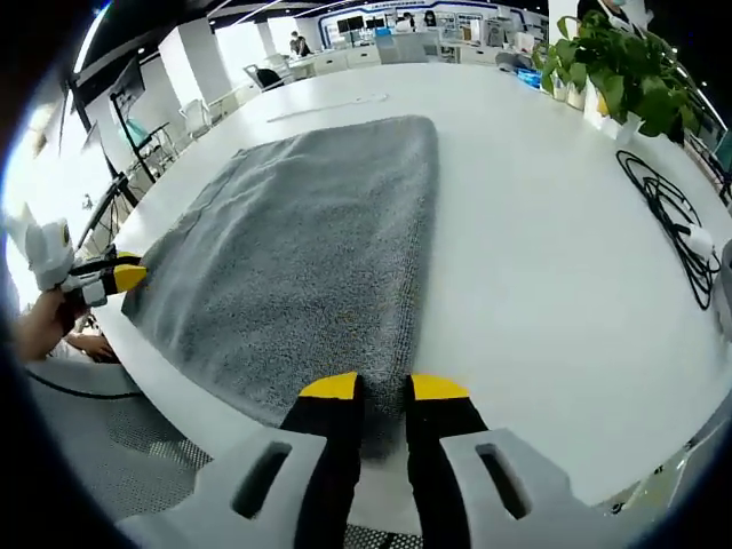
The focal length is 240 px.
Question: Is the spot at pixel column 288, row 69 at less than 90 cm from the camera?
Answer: no

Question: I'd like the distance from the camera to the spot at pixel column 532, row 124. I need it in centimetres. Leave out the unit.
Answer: 28.5

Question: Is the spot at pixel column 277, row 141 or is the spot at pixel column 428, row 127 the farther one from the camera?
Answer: spot at pixel column 277, row 141

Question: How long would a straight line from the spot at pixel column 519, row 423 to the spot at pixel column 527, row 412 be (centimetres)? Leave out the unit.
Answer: 0.8

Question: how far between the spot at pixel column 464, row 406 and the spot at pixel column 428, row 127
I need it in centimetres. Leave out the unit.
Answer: 31.1

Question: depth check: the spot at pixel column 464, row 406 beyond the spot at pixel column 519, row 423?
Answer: no

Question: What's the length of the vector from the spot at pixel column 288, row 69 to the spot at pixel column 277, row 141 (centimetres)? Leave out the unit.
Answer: 280.1

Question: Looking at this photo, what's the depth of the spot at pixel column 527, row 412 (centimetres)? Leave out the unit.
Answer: 10.0

